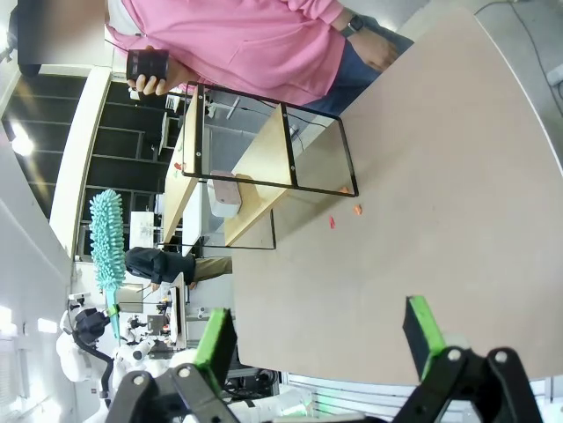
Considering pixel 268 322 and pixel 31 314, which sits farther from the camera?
pixel 31 314

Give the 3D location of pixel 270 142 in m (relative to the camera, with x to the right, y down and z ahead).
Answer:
(-0.010, -0.159, 0.635)

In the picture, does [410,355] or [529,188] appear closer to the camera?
[529,188]

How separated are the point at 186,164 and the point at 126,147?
442.1cm

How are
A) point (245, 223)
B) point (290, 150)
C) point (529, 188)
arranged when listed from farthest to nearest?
point (245, 223) → point (290, 150) → point (529, 188)

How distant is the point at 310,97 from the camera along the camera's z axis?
0.77m

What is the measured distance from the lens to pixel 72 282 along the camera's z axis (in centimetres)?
370.3

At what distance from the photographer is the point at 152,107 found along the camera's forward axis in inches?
180.42

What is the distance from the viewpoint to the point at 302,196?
87.7 centimetres

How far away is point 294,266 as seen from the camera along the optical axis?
2.909 ft

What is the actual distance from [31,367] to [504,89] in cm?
402.3

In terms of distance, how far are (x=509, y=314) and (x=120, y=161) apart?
478.0cm

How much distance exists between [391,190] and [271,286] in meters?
0.56

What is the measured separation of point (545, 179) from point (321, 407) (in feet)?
2.23

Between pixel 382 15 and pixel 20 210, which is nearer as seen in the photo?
pixel 382 15

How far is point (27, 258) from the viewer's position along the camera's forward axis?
264.7 cm

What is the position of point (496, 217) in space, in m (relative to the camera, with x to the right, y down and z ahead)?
(0.301, -0.005, 0.366)

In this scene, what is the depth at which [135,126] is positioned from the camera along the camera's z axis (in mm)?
4421

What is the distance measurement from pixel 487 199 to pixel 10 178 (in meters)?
3.36

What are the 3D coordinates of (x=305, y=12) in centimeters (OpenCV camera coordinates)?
(6.1, -42.5, 55.9)

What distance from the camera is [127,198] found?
4.21m

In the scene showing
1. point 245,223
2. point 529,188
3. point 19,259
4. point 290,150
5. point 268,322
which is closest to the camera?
point 529,188

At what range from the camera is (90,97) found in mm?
4111
